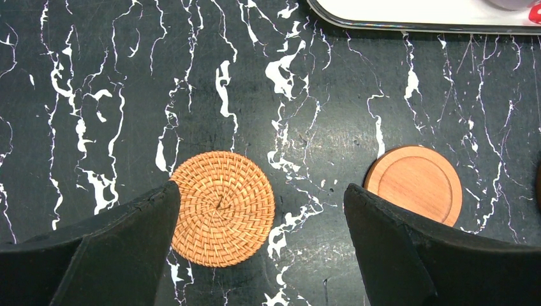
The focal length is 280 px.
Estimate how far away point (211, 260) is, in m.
0.233
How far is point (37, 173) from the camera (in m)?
0.235
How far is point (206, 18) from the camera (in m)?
0.254
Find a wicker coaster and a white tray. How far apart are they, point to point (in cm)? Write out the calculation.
Wicker coaster: pixel (226, 216), depth ≈ 23.5 cm
White tray: pixel (462, 16), depth ≈ 25.7 cm
Offset across the image ≈ 28.6 cm
Depth offset = 25.7 - 23.5 = 2.2 cm
Straight-line distance = sqrt(offset across the image^2 + depth offset^2) = sqrt(28.6^2 + 2.2^2) = 28.7 cm
